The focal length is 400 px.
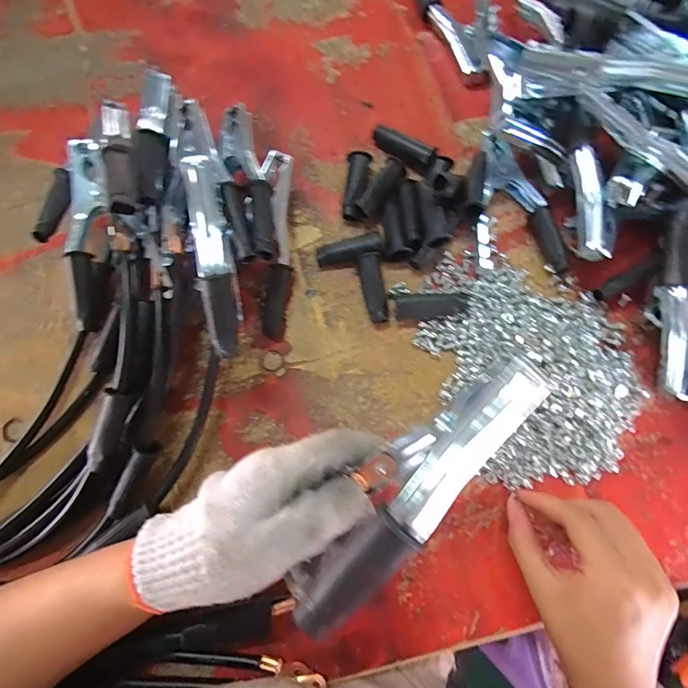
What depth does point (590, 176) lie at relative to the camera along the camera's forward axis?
329 mm

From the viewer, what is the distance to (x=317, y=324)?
0.363 metres

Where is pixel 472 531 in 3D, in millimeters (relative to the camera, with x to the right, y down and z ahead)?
(104, 151, 333)

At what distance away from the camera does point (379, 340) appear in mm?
361

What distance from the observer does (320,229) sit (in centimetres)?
37.9

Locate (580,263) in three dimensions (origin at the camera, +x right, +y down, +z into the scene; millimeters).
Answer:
(217, -74, 375)

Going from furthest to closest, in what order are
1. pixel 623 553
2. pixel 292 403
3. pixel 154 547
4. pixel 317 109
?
pixel 317 109, pixel 292 403, pixel 623 553, pixel 154 547

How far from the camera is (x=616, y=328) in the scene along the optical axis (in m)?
0.358

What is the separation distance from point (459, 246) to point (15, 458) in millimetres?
425

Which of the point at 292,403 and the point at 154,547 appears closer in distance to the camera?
the point at 154,547

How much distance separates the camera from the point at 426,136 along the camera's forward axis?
0.399 m

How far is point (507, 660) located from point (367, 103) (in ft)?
2.947

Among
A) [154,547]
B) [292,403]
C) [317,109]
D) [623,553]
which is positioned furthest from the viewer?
[317,109]

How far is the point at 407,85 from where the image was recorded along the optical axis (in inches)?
16.07

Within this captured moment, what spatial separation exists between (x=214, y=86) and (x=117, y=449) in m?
0.365

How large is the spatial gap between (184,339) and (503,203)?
319mm

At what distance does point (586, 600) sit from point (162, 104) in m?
0.486

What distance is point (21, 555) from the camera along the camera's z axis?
307mm

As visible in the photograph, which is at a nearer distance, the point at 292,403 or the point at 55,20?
the point at 292,403

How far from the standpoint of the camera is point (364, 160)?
0.380m

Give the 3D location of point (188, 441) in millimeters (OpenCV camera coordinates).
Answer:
(-125, 78, 322)

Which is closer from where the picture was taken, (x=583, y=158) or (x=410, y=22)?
(x=583, y=158)
